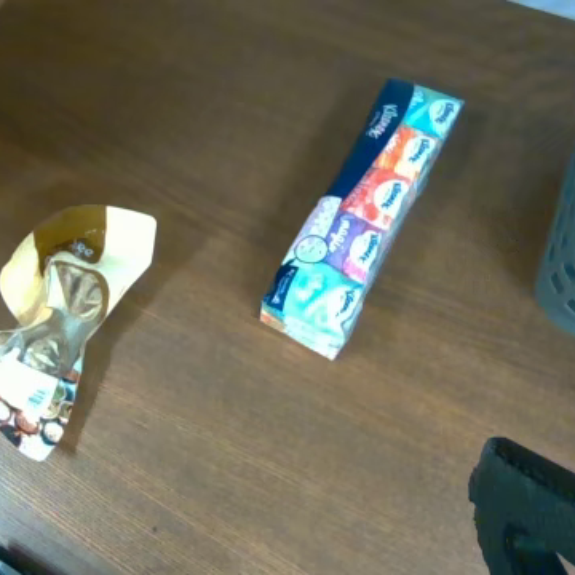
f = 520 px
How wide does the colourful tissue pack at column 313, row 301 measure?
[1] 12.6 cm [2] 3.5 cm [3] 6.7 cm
3
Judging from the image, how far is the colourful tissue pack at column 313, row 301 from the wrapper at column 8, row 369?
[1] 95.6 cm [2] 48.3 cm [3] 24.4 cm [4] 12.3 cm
3
